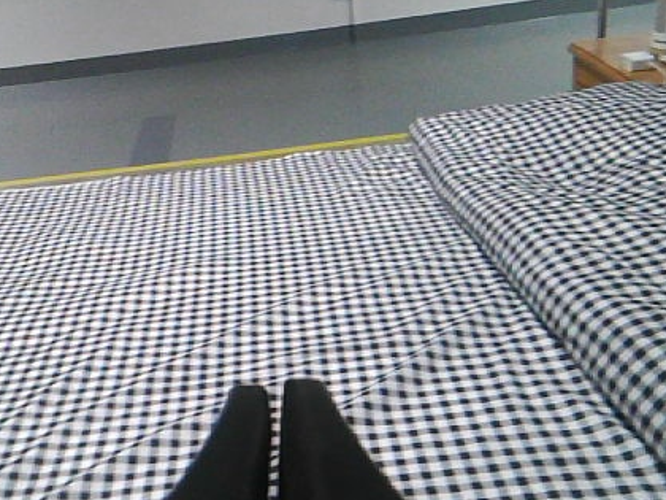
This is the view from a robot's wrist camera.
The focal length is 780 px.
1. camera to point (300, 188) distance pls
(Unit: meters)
1.422
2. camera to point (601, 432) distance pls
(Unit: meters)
0.781
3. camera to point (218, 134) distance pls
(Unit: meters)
3.448
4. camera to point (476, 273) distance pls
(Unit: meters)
1.078
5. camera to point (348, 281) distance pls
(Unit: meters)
1.088
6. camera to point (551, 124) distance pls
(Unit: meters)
1.384
